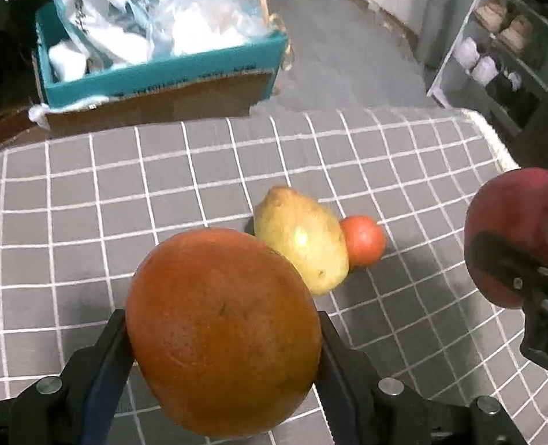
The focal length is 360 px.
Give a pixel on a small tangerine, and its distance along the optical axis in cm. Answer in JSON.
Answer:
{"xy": [362, 239], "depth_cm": 26.2}

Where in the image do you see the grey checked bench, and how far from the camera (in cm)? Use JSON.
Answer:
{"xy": [47, 239], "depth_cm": 22.3}

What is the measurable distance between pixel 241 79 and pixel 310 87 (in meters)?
0.594

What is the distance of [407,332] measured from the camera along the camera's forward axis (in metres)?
0.270

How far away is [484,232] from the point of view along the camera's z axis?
14.9 centimetres

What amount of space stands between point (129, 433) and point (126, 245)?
0.136 metres

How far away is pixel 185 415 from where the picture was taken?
3.14 inches

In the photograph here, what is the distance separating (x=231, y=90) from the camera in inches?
19.59

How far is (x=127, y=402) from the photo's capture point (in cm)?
19.0

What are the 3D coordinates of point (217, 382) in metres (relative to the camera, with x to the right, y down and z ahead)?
(-0.012, 0.038, 0.076)

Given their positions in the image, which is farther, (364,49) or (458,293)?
(364,49)

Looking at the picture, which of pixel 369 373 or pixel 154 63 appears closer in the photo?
pixel 369 373

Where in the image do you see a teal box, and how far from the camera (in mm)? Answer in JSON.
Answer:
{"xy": [156, 65], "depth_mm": 393}

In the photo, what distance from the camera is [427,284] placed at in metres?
0.299

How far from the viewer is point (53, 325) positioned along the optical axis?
0.194m

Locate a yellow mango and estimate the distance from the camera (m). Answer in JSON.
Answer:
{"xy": [301, 239], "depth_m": 0.228}

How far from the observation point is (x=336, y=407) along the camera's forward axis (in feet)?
0.260

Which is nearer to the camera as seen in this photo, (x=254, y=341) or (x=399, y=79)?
(x=254, y=341)

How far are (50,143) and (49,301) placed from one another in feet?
0.460

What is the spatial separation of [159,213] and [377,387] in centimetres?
22.8

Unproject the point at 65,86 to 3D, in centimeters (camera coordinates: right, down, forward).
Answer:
(-24.1, -16.5, 34.5)
